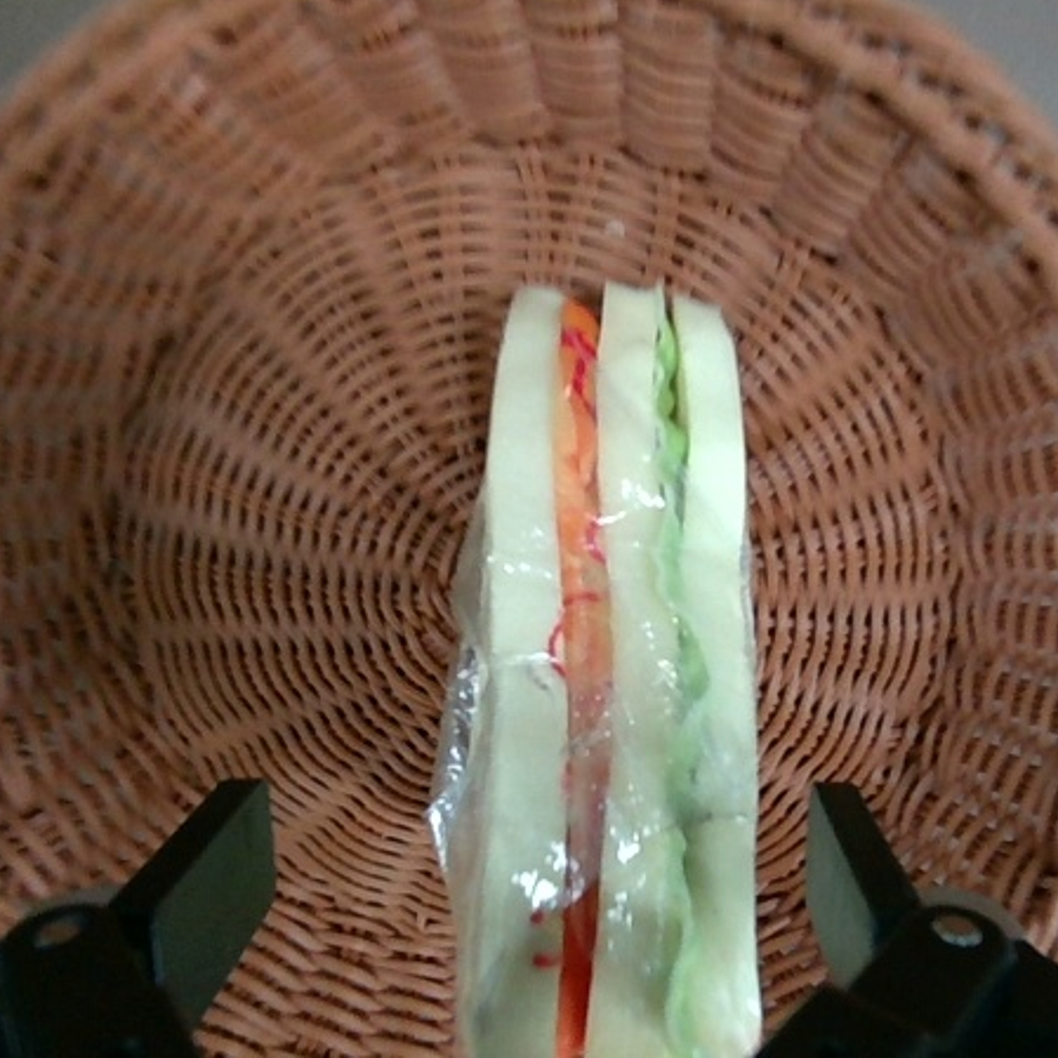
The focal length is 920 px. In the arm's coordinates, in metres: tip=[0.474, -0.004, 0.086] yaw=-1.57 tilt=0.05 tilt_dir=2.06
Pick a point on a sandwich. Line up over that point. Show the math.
Sandwich: at (606, 705)
Where the gripper would land: (546, 797)
Error right in the picture ≈ 0.011 m
Error up in the picture ≈ 0.022 m
Picture right, in the arm's axes = (cos(yaw), sin(yaw)) = (cos(-1.57), sin(-1.57)) = (0.001, -1.000)
Picture up, in the arm's axes = (-sin(yaw), cos(yaw)) = (1.000, 0.001)
Move = error right × picture right + error up × picture up = 0.011 × (0.001, -1.000) + 0.022 × (1.000, 0.001) = (0.022, -0.011) m
Target = tip + move = (0.474, -0.004) + (0.022, -0.011) = (0.496, -0.015) m
Length of the move = √(0.022² + (-0.011)²) = 0.025 m
Lined up before the move (within 0.02 m)? 0.025 ≥ 0.02, so no
